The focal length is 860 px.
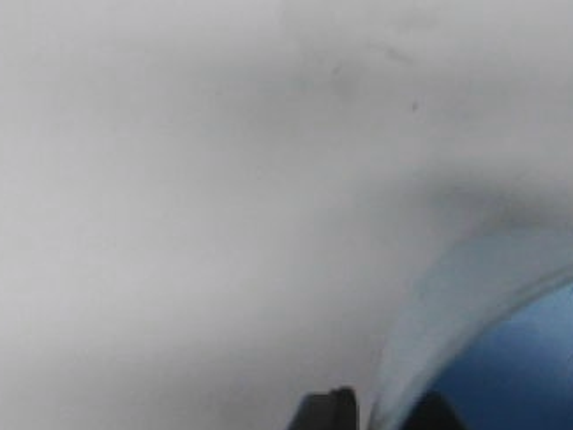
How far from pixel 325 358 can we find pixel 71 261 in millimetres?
63

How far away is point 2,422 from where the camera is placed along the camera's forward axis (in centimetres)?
20.7

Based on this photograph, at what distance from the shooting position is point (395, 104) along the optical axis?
7.94 inches

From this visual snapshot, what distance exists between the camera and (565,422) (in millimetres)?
190

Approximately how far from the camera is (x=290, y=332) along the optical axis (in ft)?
0.675

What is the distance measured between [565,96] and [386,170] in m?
0.046

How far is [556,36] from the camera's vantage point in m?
0.200

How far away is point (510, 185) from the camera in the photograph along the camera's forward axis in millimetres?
204

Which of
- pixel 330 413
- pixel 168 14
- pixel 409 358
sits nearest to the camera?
pixel 330 413

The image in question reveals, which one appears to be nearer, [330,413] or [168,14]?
[330,413]

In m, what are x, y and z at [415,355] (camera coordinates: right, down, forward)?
(0.027, 0.030, 0.180)

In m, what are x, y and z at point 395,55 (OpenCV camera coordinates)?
(0.025, -0.037, 0.201)

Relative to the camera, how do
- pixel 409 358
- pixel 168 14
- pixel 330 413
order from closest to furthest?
pixel 330 413 < pixel 409 358 < pixel 168 14

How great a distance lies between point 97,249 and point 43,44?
4.7 cm

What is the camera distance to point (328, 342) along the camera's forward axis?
206 mm

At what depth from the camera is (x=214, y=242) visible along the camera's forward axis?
0.669ft

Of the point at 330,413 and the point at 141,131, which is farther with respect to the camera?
the point at 141,131

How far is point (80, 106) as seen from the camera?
201 mm

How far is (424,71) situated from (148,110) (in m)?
0.064

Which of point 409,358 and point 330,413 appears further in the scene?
point 409,358

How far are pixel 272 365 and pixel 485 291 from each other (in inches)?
2.16

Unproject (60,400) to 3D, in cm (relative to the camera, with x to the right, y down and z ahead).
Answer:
(-5.2, 4.3, 20.7)

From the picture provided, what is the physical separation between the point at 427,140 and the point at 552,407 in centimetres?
6.8
